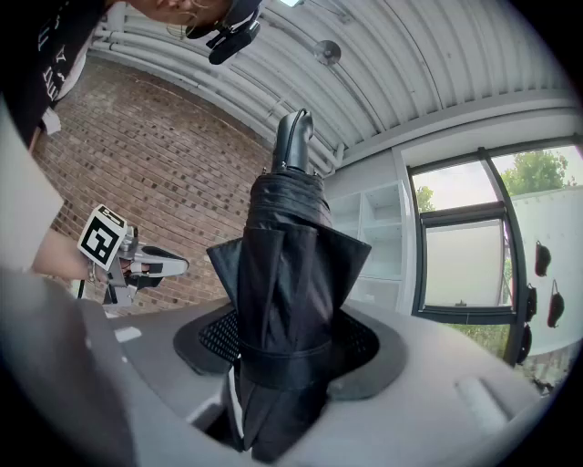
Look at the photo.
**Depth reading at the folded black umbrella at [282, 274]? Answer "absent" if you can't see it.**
7.2 centimetres.

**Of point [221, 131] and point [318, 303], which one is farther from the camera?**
Point [221, 131].

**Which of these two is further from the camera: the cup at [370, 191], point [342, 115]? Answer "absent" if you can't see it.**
absent

